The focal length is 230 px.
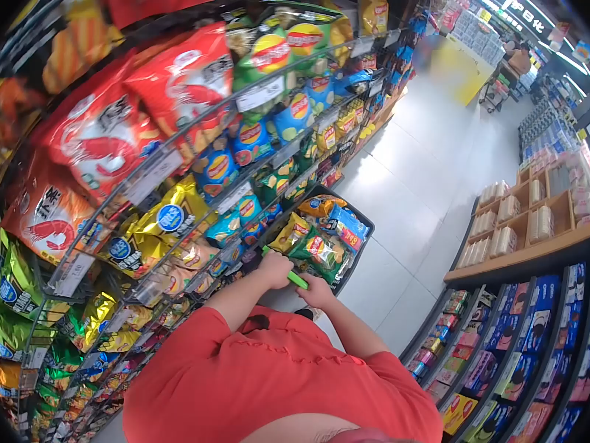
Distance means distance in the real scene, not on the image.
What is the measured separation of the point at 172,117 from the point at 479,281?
1.780 meters

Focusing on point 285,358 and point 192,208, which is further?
point 192,208

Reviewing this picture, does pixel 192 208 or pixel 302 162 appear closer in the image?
pixel 192 208

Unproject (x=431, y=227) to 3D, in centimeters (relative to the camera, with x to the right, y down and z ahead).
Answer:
(115.4, 4.7, 167.5)

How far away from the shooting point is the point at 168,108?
219 millimetres

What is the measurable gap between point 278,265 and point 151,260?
33.8cm

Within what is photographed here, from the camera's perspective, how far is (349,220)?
0.967 m

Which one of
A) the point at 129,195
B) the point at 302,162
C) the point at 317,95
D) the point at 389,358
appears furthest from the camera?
the point at 302,162

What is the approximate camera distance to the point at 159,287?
0.521 metres

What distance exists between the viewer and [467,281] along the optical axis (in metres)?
1.255

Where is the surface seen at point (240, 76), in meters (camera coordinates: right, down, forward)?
(-0.092, -0.249, 0.323)

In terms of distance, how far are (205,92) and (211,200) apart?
0.369 meters

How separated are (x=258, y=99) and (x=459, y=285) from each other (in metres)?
1.751

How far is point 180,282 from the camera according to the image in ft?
2.044

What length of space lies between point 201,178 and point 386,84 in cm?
88.3

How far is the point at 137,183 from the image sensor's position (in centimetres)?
25.2

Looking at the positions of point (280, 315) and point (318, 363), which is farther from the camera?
point (280, 315)

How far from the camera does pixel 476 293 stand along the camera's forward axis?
1.102 m

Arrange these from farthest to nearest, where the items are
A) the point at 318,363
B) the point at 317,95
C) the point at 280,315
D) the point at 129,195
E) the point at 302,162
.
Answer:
1. the point at 302,162
2. the point at 317,95
3. the point at 280,315
4. the point at 318,363
5. the point at 129,195

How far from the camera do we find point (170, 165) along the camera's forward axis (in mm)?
288

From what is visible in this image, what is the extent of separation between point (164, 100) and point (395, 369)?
1.856ft

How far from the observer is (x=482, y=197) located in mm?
1628

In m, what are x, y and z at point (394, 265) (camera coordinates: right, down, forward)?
(0.729, 0.320, 1.523)
